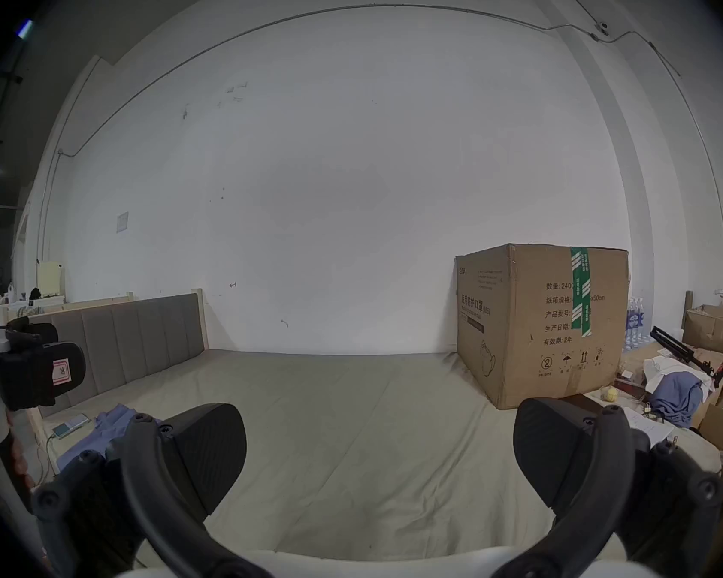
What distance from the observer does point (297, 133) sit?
1259 millimetres

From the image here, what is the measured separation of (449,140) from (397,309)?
1.000 metres

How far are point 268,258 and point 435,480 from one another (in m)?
1.287

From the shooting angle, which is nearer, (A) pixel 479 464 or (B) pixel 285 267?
(A) pixel 479 464

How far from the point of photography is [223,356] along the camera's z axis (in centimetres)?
122.6

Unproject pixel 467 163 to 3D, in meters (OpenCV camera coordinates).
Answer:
(0.577, -0.699, 1.151)

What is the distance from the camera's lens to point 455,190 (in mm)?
1173

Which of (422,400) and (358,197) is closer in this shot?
(422,400)

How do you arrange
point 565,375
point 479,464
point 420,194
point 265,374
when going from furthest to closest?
1. point 420,194
2. point 265,374
3. point 565,375
4. point 479,464

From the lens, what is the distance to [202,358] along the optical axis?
1.169 meters

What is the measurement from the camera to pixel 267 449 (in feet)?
1.624

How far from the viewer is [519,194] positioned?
111.7cm

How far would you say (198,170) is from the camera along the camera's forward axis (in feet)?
4.442

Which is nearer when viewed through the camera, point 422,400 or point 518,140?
point 422,400

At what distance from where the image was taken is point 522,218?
1.125 meters

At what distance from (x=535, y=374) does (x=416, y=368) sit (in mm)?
531

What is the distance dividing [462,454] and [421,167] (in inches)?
50.44

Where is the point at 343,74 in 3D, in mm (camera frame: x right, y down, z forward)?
(-140, -1402, 1198)

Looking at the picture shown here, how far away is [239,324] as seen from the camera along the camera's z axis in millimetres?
1368

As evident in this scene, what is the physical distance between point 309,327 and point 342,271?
35.6cm

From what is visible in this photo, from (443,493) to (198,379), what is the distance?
1.023 meters

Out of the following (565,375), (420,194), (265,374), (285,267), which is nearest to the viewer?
(565,375)

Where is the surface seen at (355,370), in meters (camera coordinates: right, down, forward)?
(-0.027, 0.361, 1.041)
